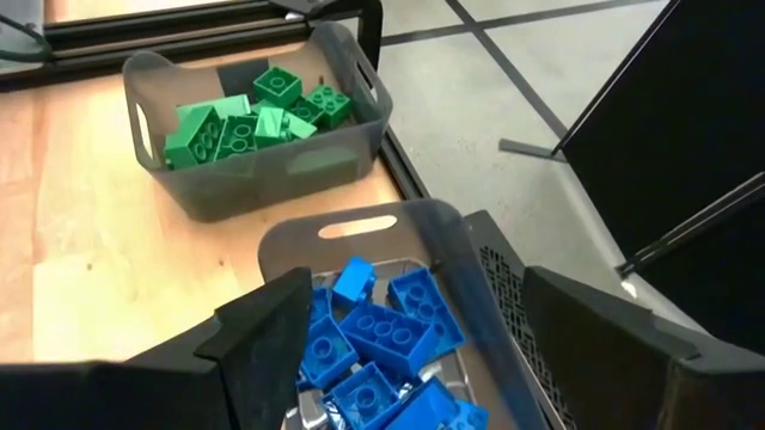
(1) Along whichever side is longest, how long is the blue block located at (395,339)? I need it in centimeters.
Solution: 6.8
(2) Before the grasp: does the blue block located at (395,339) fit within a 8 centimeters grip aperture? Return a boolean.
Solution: True
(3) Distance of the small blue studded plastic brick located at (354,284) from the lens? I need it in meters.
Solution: 0.284
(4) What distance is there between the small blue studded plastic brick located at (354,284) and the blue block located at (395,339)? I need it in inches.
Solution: 2.0
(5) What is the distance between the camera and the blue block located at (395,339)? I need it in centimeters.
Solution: 25.6
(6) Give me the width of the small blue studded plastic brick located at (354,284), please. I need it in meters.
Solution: 0.026
